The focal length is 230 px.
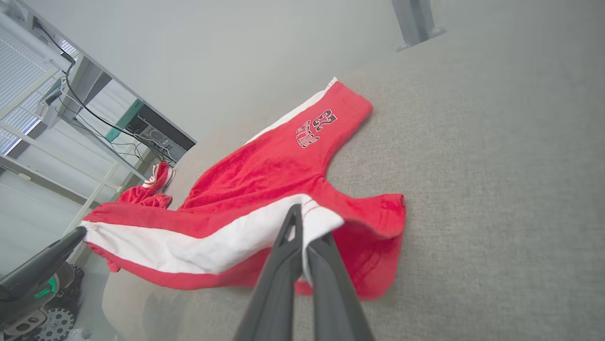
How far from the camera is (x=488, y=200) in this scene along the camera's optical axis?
155mm

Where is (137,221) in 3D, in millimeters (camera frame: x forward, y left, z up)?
(220, 157, -30)

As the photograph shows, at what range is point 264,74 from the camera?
0.739 metres

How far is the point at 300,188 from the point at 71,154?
115.30 inches

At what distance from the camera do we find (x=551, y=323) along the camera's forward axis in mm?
110

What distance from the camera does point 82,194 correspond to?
86.84 inches

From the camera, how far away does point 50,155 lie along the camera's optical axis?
2.032 m

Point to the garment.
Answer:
[264, 180]

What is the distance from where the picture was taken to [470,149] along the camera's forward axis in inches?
7.13

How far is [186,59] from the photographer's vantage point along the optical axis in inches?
29.98

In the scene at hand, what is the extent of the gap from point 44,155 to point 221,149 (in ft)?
8.644

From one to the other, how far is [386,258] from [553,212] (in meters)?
0.101

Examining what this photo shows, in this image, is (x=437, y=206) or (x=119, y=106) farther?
(x=119, y=106)

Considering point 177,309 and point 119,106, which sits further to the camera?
point 119,106

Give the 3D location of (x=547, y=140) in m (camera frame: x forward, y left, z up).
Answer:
(0.154, -0.169, 0.034)

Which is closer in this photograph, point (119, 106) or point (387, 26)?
point (387, 26)

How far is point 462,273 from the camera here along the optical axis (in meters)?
0.144

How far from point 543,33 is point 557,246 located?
0.726 feet
